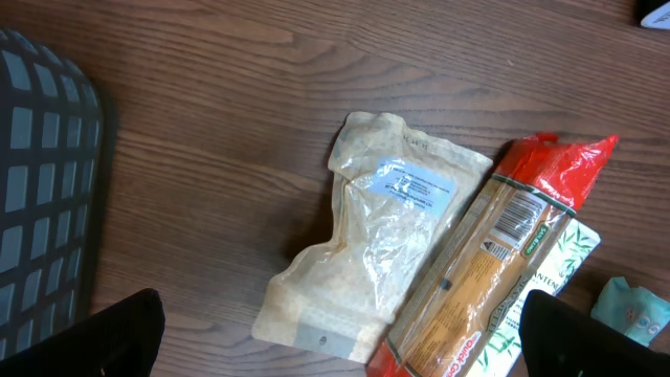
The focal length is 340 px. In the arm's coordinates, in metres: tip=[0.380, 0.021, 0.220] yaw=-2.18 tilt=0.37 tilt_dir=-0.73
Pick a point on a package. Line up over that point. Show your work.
Package: pixel (408, 176)
Spot straight below the gripper: (323, 203)
Error right in the picture: about 0.070 m
Error up in the picture: about 0.028 m
Picture right, in the arm's axes = (cos(yaw), sin(yaw)) = (cos(-2.18), sin(-2.18)) = (-0.572, -0.820)
Picture up, in the arm's axes = (-sin(yaw), cos(yaw)) = (0.820, -0.572)
Move = error right * picture right + error up * picture up = 0.070 * (-0.572, -0.820) + 0.028 * (0.820, -0.572) = (-0.017, -0.073) m
Goal = tip + move = (0.380, 0.021) + (-0.017, -0.073) = (0.363, -0.052) m
Length of the move = sqrt((-0.017)^2 + (-0.073)^2) = 0.075 m
Lined up already (within 0.02 m)? 0.075 >= 0.02, so no
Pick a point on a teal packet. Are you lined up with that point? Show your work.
Teal packet: pixel (629, 308)
Spot straight below the gripper: (323, 203)
Error right in the picture: about 0.285 m
Error up in the picture: about -0.094 m
Picture right, in the arm's axes = (cos(yaw), sin(yaw)) = (cos(-2.18), sin(-2.18)) = (-0.572, -0.820)
Picture up, in the arm's axes = (-sin(yaw), cos(yaw)) = (0.820, -0.572)
Move = error right * picture right + error up * picture up = 0.285 * (-0.572, -0.820) + (-0.094) * (0.820, -0.572) = (-0.240, -0.180) m
Goal = tip + move = (0.380, 0.021) + (-0.240, -0.180) = (0.140, -0.159) m
Length of the move = sqrt((-0.240)^2 + (-0.180)^2) = 0.300 m
Lined up (within 0.02 m)? 0.300 >= 0.02, so no
